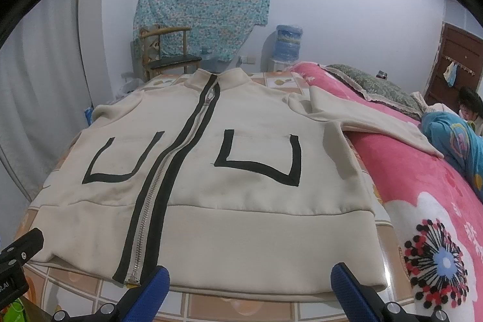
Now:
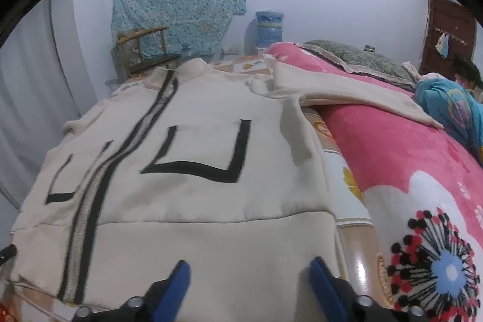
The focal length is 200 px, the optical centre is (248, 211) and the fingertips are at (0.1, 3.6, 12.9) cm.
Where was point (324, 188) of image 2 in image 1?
[367, 196]
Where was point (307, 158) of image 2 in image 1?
[352, 174]
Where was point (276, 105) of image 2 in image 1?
[317, 127]
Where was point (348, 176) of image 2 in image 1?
[375, 191]
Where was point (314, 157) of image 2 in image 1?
[358, 174]
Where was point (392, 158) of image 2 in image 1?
[405, 180]
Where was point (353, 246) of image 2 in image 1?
[383, 239]
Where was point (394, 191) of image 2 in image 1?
[406, 204]
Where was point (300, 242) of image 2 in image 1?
[354, 232]
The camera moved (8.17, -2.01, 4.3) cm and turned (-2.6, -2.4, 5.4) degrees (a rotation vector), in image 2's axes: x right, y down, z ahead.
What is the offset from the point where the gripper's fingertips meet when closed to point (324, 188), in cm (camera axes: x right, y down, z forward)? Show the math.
Same point in image 1: (367, 196)
Lens distortion: too large to triangulate
Estimated depth ≈ 15.4 cm
Right of the camera ≈ 6.2 cm
Down from the camera ≈ -1.9 cm
From the fingertips = (right, down, depth) - fingertips = (6.2, -1.9, 15.4) - (0.1, 3.6, 12.9) = (6.1, -5.5, 2.5) cm
Between the fingers? no
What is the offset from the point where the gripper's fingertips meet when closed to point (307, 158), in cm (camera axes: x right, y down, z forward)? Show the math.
Same point in image 1: (352, 174)
Lens distortion: too large to triangulate
Estimated depth ≈ 17.6 cm
Right of the camera ≈ 5.5 cm
Down from the camera ≈ -4.9 cm
From the fingertips = (right, down, depth) - fingertips = (5.5, -4.9, 17.6) - (0.1, 3.6, 12.9) = (5.4, -8.5, 4.7) cm
Between the fingers? no
